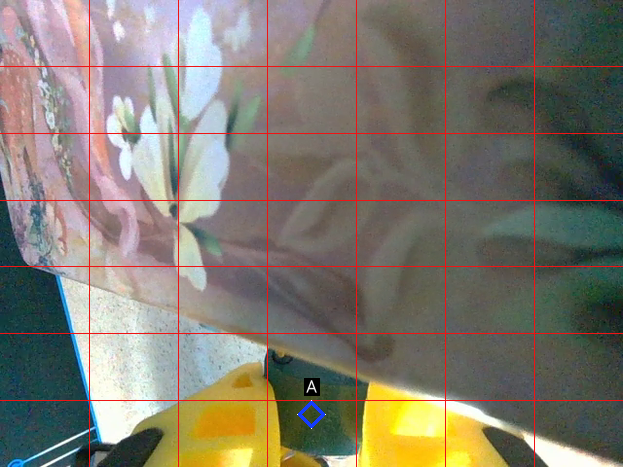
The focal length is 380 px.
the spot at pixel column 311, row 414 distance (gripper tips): 2.9 centimetres
